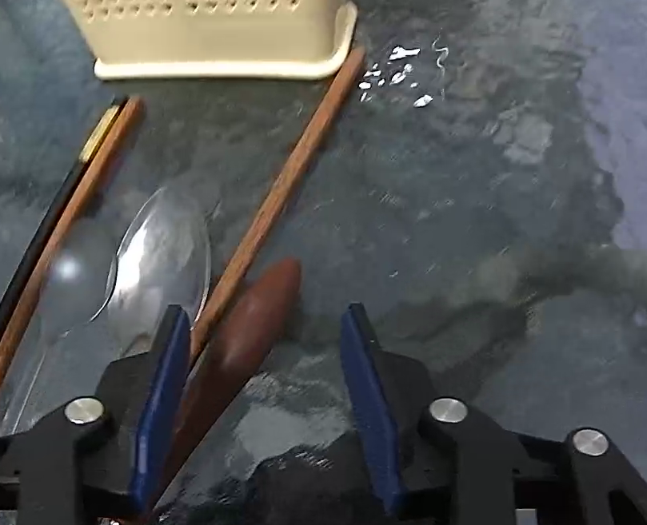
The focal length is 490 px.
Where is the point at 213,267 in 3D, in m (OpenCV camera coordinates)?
(-0.037, 0.002, 0.164)

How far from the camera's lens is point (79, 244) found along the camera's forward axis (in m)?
0.173

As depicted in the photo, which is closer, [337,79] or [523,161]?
[523,161]

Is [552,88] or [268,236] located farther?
[552,88]

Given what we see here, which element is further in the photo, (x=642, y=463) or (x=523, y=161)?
(x=523, y=161)

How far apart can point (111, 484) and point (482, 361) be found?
108 mm

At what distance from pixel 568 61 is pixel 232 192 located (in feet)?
0.552

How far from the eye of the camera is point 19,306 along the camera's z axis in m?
0.155

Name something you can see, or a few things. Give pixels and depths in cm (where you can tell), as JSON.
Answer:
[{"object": "dark brown wooden spoon", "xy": [251, 322], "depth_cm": 13.8}, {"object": "single wooden chopstick", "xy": [286, 186], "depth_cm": 16.8}, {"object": "shiny metal spoon", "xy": [159, 266]}]

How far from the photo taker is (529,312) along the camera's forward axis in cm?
14.5

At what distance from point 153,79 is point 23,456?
8.04 inches

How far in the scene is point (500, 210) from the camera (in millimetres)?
165

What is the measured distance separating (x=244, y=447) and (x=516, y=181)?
0.128 meters

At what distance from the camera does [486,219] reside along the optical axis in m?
0.163

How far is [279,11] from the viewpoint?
0.179 m

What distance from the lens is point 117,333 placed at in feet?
0.497

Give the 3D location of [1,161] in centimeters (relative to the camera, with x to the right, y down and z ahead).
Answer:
(-16.2, -4.7, 20.7)

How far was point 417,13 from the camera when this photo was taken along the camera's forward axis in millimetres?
228
